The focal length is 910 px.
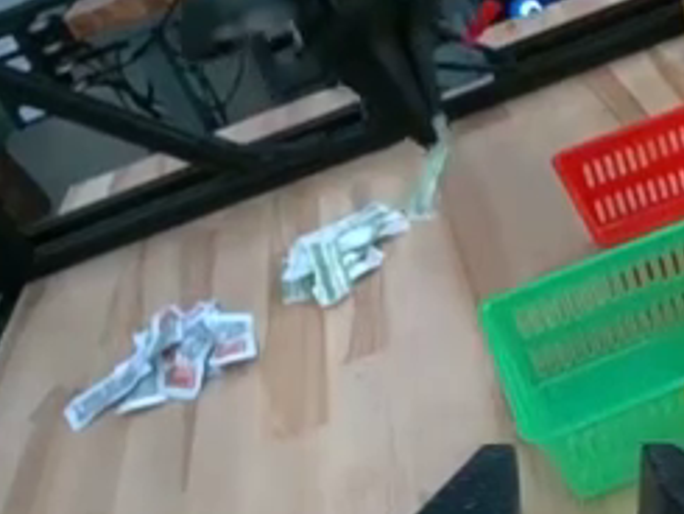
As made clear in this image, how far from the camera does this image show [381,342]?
0.562m

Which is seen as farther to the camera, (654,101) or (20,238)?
(20,238)

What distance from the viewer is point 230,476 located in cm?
51.8

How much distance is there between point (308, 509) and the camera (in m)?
0.468

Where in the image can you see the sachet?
(428, 174)

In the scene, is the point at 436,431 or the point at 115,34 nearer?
the point at 436,431

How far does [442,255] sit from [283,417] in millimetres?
158

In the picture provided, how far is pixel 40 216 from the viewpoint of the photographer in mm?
925

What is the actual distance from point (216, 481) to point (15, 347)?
1.000ft

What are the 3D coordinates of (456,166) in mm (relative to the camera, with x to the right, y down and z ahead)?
(91, -71, 716)

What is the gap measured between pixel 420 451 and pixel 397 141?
14.85 inches

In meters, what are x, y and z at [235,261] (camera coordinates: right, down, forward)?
(-0.078, 0.005, 0.728)

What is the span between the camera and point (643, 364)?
0.447 metres

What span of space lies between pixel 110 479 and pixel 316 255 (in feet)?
0.668

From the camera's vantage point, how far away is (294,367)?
0.580 metres

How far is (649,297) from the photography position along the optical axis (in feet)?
1.486

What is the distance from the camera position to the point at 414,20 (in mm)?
456

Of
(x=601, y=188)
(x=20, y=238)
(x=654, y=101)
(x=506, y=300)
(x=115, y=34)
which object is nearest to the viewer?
(x=506, y=300)
